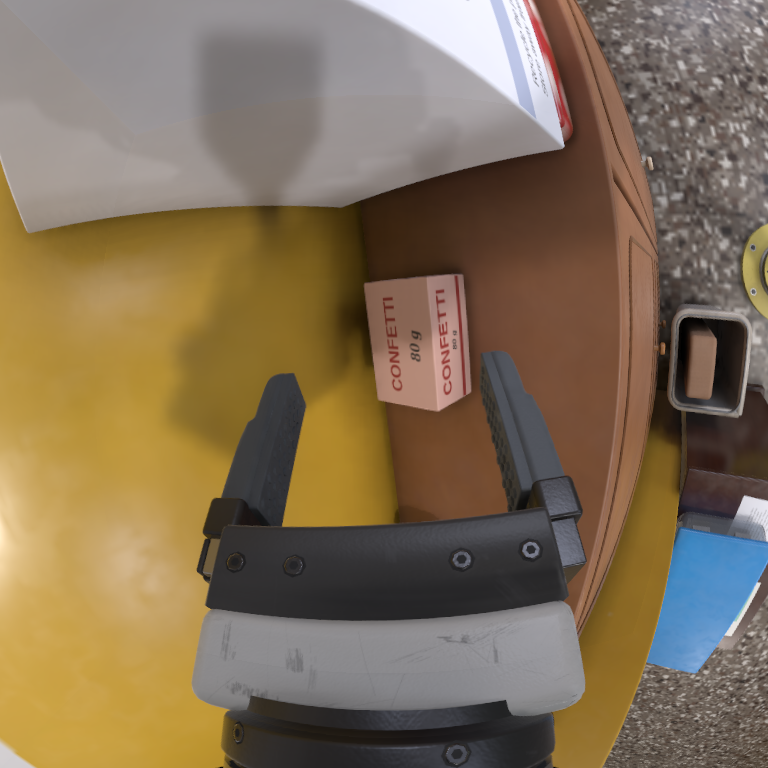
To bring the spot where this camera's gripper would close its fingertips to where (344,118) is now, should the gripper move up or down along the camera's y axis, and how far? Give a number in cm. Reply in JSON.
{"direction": "up", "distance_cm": 7.1}

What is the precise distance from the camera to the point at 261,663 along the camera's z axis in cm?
4.8

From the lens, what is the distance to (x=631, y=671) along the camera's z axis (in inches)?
11.50

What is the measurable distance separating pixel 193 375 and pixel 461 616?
0.165m

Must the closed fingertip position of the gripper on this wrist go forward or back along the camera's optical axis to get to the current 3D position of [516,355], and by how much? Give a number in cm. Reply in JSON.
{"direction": "forward", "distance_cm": 5.8}

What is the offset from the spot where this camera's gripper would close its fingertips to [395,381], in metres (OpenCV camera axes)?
(0.005, 0.000, 0.076)

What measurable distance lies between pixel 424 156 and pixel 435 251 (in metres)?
0.084

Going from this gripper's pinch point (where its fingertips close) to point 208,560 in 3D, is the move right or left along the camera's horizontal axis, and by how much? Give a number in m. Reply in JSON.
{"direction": "left", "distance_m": 0.043}

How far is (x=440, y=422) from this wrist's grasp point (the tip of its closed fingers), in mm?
117

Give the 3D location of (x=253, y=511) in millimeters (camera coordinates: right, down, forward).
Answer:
(-34, 33, 88)

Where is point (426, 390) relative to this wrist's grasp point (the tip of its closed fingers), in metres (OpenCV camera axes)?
(0.021, 0.005, 0.062)

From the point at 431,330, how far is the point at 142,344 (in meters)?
0.141

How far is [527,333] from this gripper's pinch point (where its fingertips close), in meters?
0.092

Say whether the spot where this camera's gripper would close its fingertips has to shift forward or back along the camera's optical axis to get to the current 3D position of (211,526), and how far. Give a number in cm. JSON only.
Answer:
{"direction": "back", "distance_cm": 5.1}

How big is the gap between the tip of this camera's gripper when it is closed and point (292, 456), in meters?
0.043

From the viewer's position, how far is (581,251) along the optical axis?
148 millimetres

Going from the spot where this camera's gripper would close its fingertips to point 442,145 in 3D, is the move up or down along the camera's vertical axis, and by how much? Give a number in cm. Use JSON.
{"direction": "up", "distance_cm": 8.2}

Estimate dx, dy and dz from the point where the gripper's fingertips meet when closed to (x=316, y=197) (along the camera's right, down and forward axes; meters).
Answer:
(-0.035, -0.091, 0.035)

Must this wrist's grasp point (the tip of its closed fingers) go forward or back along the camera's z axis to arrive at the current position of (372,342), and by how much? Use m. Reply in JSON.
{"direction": "forward", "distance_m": 0.080}

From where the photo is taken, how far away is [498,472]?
0.710ft
